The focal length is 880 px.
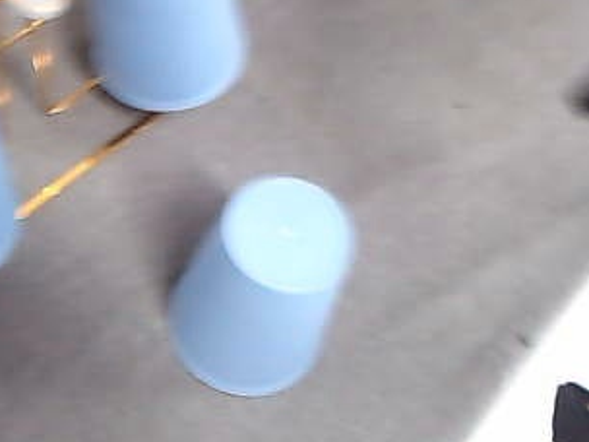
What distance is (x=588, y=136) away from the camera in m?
0.592

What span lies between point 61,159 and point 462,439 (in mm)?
269

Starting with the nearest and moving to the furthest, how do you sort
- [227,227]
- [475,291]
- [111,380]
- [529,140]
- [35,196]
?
[227,227], [111,380], [35,196], [475,291], [529,140]

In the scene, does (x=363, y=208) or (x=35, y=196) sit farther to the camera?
(x=363, y=208)

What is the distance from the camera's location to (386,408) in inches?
18.60

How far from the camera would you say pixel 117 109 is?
0.522 m

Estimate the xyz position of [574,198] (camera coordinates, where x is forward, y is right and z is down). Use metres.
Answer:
(0.565, 0.176, -0.014)

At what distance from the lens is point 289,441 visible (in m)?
0.452

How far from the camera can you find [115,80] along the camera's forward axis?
46.8cm

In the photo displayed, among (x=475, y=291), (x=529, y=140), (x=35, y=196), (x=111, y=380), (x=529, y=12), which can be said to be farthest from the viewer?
(x=529, y=12)

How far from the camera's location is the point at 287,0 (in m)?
0.592

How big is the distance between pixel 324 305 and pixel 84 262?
16.3 cm

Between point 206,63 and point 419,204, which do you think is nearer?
point 206,63

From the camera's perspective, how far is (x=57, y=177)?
49.2 centimetres

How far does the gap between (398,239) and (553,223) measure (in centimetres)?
10.3

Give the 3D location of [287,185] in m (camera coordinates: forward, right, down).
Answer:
(0.369, -0.003, -0.015)

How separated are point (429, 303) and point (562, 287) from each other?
0.281ft

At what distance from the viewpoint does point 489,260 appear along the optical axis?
1.740 feet

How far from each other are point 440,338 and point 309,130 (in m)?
0.149

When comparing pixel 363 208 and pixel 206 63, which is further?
pixel 363 208

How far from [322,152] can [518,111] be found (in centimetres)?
14.2

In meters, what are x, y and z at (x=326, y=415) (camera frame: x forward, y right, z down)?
(0.463, 0.016, 0.102)

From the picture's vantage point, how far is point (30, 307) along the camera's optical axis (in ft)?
1.488
